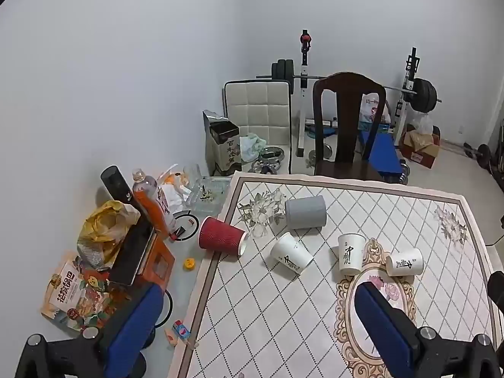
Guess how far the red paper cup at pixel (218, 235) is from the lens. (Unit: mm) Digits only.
576
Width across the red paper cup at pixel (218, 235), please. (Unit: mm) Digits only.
73
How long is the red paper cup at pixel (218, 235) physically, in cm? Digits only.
11.8
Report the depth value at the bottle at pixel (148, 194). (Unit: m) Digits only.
0.548
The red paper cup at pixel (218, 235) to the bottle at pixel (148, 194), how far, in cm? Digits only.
20.8
